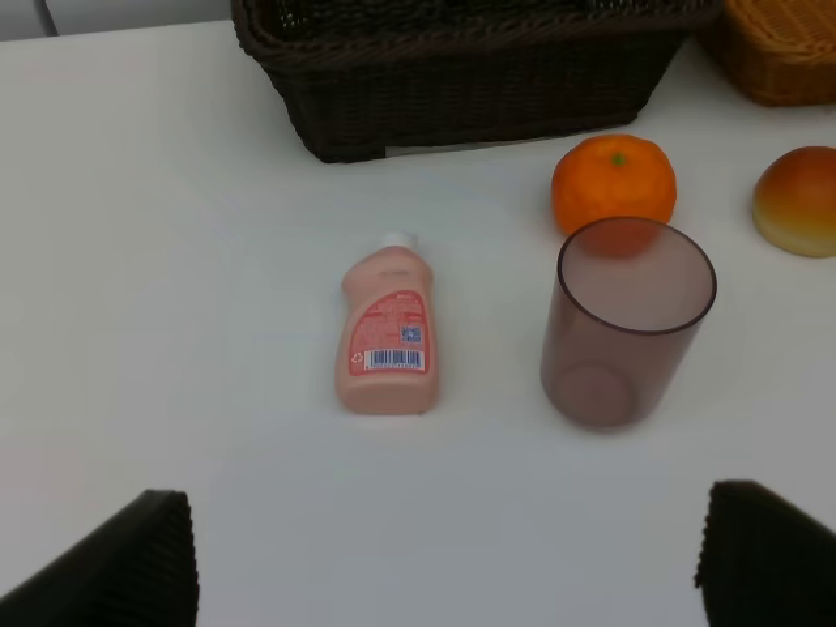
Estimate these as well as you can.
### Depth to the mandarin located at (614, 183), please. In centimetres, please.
about 45.8cm

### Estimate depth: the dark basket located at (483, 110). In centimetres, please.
about 51.4cm

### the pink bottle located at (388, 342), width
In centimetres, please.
about 4.8cm

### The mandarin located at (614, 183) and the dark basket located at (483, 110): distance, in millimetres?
about 107mm

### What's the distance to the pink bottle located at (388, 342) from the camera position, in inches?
about 16.1in

